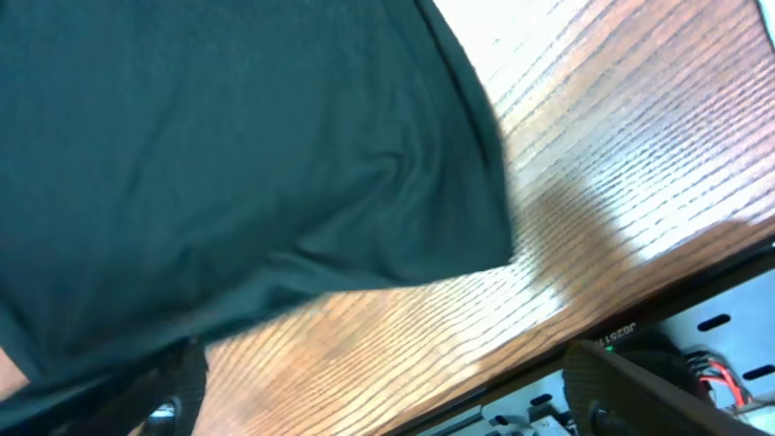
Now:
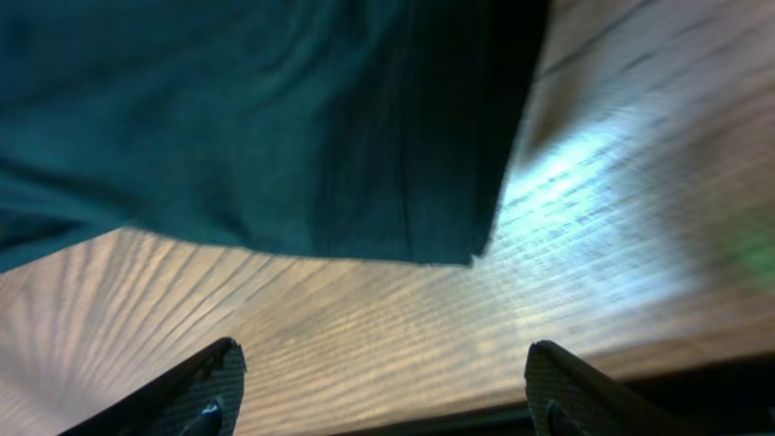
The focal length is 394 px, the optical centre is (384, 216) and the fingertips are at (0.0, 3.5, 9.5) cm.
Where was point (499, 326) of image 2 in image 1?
[449, 331]
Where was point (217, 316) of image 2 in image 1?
[288, 347]
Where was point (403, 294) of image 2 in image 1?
[395, 317]
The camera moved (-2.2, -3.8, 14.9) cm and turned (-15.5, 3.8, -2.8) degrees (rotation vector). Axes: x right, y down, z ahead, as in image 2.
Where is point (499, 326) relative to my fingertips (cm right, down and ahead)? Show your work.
In image 1: (449, 331)
Lens distortion: small
Corrected for the turn = (449, 331) rotated by (15.5, -3.8, 2.8) degrees = (417, 223)
Shift in y = 223 - 326 = -103 px
Pixels from centre = 223 - 216 = 7 px
Depth = (focal length × move down - pixels from centre × move ahead) / shift = (394 × (-3.8) - 7 × 14.9) / (-103) = (-1497.2 - 104.3) / (-103) = -1601.5 / (-103) = 15.5 cm
Right of the camera = (x - centre x) × depth / focal length = (499 - 384) × 15.5 / 394 = 4.5 cm
Down from the camera = (y - centre y) × depth / focal length = (326 - 216) × 15.5 / 394 = 4.3 cm
Offset = (right, down, depth) - fingertips = (4.5, 4.3, 15.5) - (0.0, 3.5, 9.5) = (4.5, 0.8, 6.0) cm
Is that point where the fingertips would close? no
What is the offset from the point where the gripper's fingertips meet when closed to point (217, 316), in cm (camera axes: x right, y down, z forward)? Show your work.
In image 1: (288, 347)
Lens distortion: small
Corrected for the turn = (288, 347) rotated by (15.5, -3.8, 2.8) degrees = (262, 232)
Shift in y = 232 - 316 = -84 px
Pixels from centre = 232 - 216 = 16 px
Depth = (focal length × move down - pixels from centre × move ahead) / shift = (394 × (-3.8) - 16 × 14.9) / (-84) = (-1497.2 - 238.4) / (-84) = -1735.6 / (-84) = 20.7 cm
Right of the camera = (x - centre x) × depth / focal length = (217 - 384) × 20.7 / 394 = -8.8 cm
Down from the camera = (y - centre y) × depth / focal length = (316 - 216) × 20.7 / 394 = 5.3 cm
Offset = (right, down, depth) - fingertips = (-8.8, 5.3, 20.7) - (0.0, 3.5, 9.5) = (-8.8, 1.8, 11.2) cm
Is that point where the fingertips would close? no
